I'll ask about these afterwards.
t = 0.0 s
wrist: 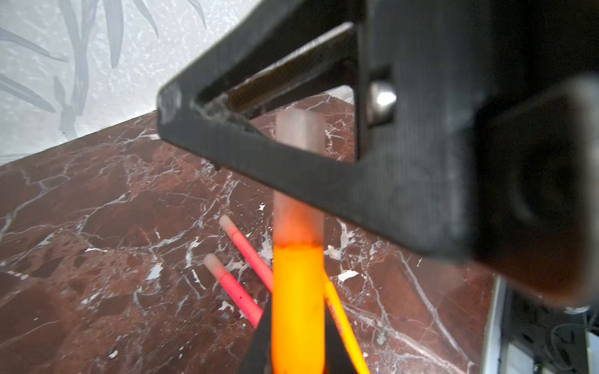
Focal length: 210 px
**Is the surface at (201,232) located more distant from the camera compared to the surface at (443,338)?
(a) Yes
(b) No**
(a)

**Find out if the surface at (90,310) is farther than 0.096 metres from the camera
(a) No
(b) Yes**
(b)

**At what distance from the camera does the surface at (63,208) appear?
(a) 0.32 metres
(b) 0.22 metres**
(a)

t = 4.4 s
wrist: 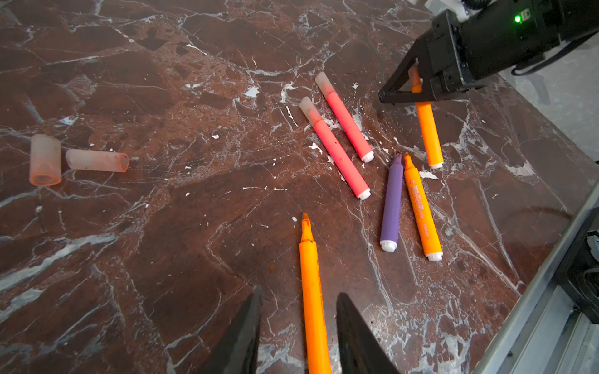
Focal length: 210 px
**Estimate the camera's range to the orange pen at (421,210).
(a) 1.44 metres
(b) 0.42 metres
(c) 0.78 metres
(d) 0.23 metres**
(d)

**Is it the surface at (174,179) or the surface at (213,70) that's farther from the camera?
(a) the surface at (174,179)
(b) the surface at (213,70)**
(b)

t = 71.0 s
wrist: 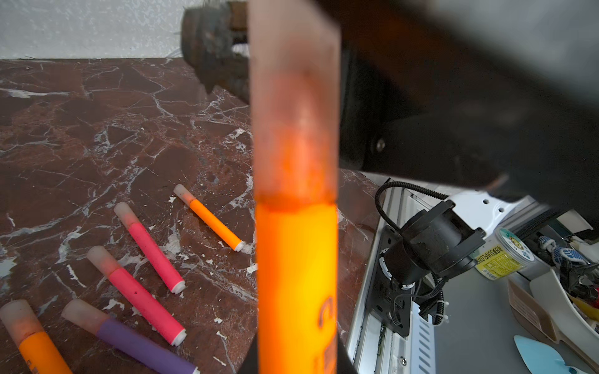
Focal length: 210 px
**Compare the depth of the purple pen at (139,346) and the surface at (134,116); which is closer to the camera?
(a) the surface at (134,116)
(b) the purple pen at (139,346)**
(b)

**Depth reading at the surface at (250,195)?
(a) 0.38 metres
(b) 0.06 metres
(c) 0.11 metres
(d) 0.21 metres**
(a)

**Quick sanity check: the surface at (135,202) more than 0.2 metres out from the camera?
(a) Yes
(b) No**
(a)

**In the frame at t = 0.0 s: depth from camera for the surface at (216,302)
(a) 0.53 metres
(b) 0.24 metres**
(b)

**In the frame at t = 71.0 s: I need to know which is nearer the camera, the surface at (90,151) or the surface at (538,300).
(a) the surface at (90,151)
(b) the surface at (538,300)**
(a)

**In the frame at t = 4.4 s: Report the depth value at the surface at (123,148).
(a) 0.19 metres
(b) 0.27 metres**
(a)

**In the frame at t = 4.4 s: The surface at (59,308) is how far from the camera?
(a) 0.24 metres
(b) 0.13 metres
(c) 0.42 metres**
(b)

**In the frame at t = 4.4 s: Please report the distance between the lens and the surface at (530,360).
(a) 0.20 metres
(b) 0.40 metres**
(a)

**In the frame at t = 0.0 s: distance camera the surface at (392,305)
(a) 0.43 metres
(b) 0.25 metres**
(b)

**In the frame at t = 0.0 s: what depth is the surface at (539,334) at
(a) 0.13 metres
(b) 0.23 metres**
(b)

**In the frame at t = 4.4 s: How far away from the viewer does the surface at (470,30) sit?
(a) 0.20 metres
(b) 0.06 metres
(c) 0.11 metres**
(a)

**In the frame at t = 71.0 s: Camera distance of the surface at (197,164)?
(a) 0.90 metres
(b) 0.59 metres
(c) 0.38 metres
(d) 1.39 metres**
(c)

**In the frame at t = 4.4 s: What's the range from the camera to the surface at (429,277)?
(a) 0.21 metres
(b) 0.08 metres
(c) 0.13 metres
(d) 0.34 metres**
(a)

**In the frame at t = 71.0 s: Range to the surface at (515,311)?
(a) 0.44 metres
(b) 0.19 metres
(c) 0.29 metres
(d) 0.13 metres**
(a)

